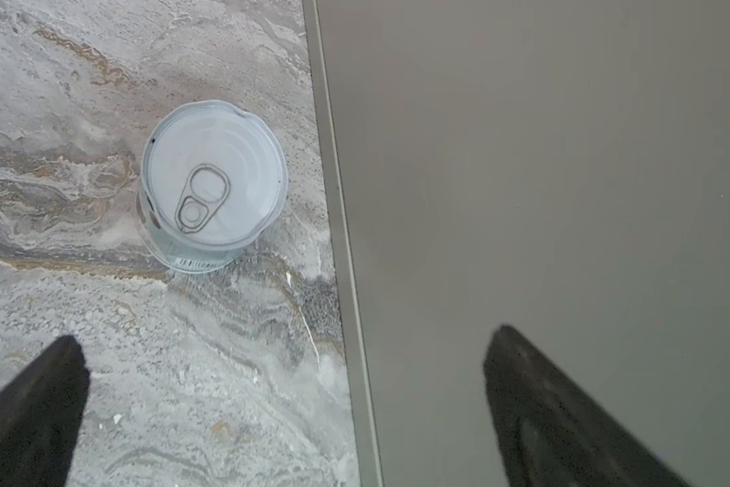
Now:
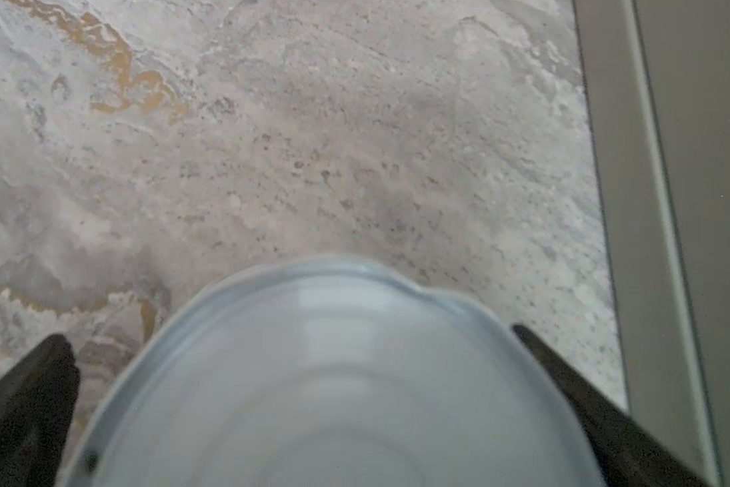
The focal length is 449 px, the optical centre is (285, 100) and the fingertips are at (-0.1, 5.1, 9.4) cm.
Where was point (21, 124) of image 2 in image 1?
[58, 90]
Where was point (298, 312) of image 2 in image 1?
[203, 118]
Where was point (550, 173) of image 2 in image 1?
[295, 106]
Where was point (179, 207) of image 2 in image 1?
[135, 122]
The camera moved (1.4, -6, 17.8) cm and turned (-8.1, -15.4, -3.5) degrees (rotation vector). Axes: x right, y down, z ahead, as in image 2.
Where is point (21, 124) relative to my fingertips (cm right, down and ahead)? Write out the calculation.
Match in image 1: (58, 90)
Lens distortion: small
Without the rotation = (58, 90) rotated by (8.1, 15.4, 3.5) degrees = (195, 20)
Parallax in x = 195 - 21 = 174 px
Pixels from centre = 195 - 285 = -90 px
Depth = (focal length × move right - pixels from centre × move ahead) / parallax = (449 × 1.4 - (-90) × 17.8) / 174 = (628.6 - (-1602)) / 174 = 2230.6 / 174 = 12.8 cm
Right of the camera = (x - centre x) × depth / focal length = (21 - 285) × 12.8 / 449 = -7.5 cm
Down from the camera = (y - centre y) × depth / focal length = (124 - 100) × 12.8 / 449 = 0.7 cm
From the fingertips = (right, down, depth) - fingertips = (-7.5, 0.7, 12.8) - (-0.1, 5.1, 9.4) = (-7.4, -4.4, 3.4) cm
Between the fingers? no
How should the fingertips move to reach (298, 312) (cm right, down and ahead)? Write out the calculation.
Match in image 1: (203, 118)
Lens distortion: small
Without the rotation = (203, 118) rotated by (8.1, 15.4, 3.5) degrees = (326, 53)
Parallax in y = 53 - 312 = -259 px
Pixels from centre = 53 - 100 = -47 px
Depth = (focal length × move down - pixels from centre × move ahead) / parallax = (449 × (-6) - (-47) × 17.8) / (-259) = (-2694 - (-836.6)) / (-259) = -1857.4 / (-259) = 7.2 cm
Right of the camera ≈ 0.2 cm
Down from the camera ≈ 3.1 cm
From the fingertips = (right, down, depth) - fingertips = (0.2, 3.1, 7.2) - (-0.1, 5.1, 9.4) = (0.3, -2.0, -2.2) cm
Between the fingers? no
